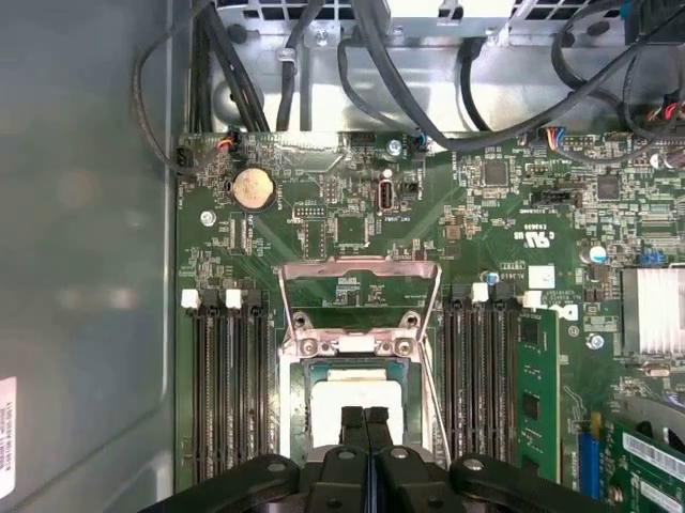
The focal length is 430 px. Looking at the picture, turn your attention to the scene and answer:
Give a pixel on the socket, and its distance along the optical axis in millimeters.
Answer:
(291,399), 209 millimeters

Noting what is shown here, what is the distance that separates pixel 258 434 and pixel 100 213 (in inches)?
4.99

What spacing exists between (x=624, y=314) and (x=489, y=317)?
6.9 centimetres

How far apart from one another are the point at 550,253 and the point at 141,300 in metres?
0.196

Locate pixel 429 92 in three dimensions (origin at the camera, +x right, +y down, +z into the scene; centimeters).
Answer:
(4.9, -9.2, 23.1)

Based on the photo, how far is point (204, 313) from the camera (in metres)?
0.207

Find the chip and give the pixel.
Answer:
(344, 387)

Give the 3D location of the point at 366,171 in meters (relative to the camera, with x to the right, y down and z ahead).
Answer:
(0.013, -0.045, 0.215)

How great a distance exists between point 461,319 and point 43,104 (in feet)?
0.606

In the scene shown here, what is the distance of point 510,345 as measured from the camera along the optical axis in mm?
207

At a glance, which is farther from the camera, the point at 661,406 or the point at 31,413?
the point at 661,406

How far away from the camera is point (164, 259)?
20.6 cm

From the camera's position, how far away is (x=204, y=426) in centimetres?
20.9

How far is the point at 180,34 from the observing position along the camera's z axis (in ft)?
0.705

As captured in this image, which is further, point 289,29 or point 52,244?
point 289,29

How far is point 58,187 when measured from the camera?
0.124m

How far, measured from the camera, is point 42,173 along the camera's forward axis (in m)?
0.116

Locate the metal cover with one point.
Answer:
(360, 267)

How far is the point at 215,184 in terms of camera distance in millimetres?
215
